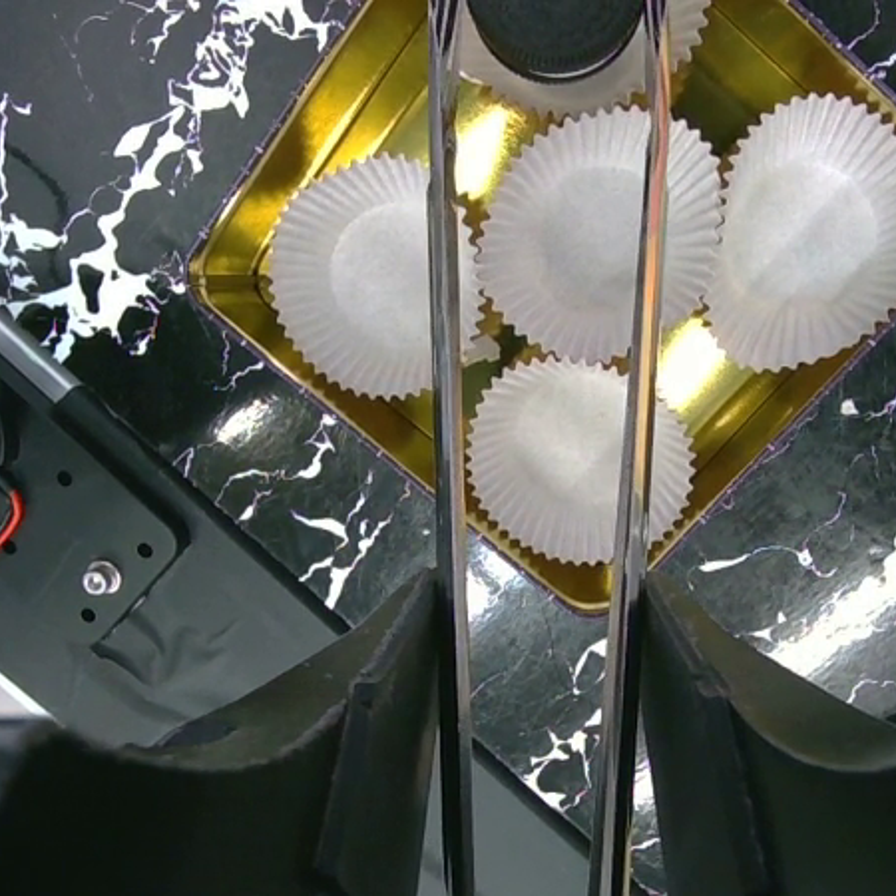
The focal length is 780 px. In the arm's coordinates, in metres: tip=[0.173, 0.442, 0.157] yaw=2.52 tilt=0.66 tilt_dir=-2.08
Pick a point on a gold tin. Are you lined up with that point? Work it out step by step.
Gold tin: pixel (759, 58)
Where the gripper would land if it went straight down: (576, 464)
Offset right in the image ≈ 0.059 m
Offset up in the image ≈ 0.132 m
Image right, in the arm's axes = (cos(yaw), sin(yaw)) = (cos(2.52), sin(2.52)) = (-0.813, 0.582)
Image up, in the arm's axes = (-sin(yaw), cos(yaw)) = (-0.582, -0.813)
Move = offset right × image right + offset up × image up = 0.059 × (-0.813, 0.582) + 0.132 × (-0.582, -0.813) = (-0.125, -0.073) m
New position = tip + move = (0.173, 0.442) + (-0.125, -0.073) = (0.048, 0.369) m
Length of the move = √((-0.125)² + (-0.073)²) = 0.145 m
Lined up (within 0.02 m)? 0.145 ≥ 0.02, so no
